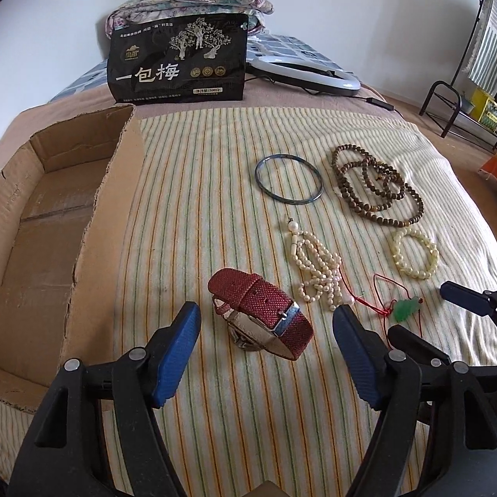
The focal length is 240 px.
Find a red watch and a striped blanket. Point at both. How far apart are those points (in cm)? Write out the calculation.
Red watch: pixel (259, 315), depth ≈ 8.7 cm
Striped blanket: pixel (224, 408), depth ≈ 12.1 cm
Offset in the image plane ≈ 7.7 cm
Depth offset = 12.1 − 8.7 = 3.4 cm
Straight-line distance = √(offset in the image plane² + depth offset²) = √(7.7² + 3.4²) = 8.4 cm
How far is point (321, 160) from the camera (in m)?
0.257
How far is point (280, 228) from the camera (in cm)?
19.8
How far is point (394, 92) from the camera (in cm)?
147.7
